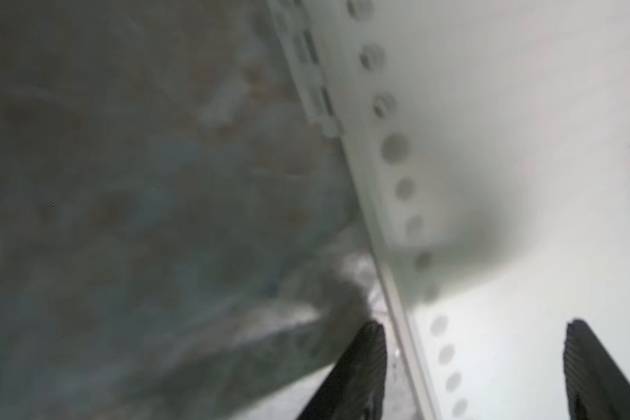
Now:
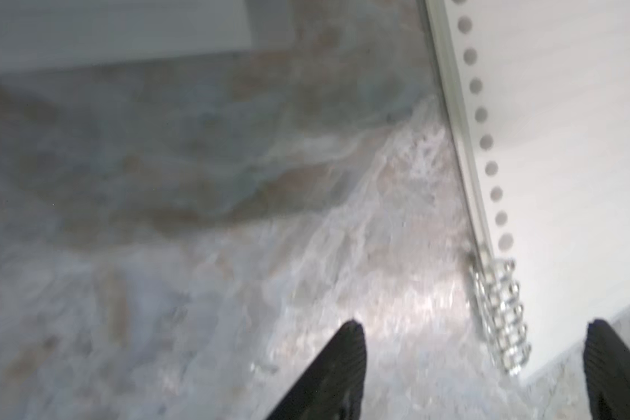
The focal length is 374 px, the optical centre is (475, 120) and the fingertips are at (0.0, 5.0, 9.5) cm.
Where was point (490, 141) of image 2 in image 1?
[436, 291]
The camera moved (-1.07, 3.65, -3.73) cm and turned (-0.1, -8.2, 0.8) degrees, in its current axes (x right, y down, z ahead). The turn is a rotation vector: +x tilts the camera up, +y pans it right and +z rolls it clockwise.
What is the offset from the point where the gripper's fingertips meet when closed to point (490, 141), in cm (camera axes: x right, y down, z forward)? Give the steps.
Same point in image 1: (436, 291)
Lens distortion: small
Without the rotation = (436, 291) rotated by (0.1, 8.2, -0.8) degrees = (492, 290)
Disparity in y = 290 - 141 = 149 px
Pixels from centre = 290 - 120 = 170 px
Depth = (focal length · move down - pixels from centre · move ahead) / disparity = (374 · 3.65 - 170 · (-3.73)) / 149 = (1365.1 - (-634.1)) / 149 = 1999.2 / 149 = 13.4 cm
Right of the camera = (x - centre x) · depth / focal length = (490 - 475) · 13.4 / 374 = 0.5 cm
Down from the camera = (y - centre y) · depth / focal length = (141 - 120) · 13.4 / 374 = 0.8 cm
Offset = (right, down, depth) - fingertips = (0.5, 0.8, 13.4) - (0.0, 5.0, 9.5) = (0.5, -4.2, 3.9) cm
Between the fingers? no
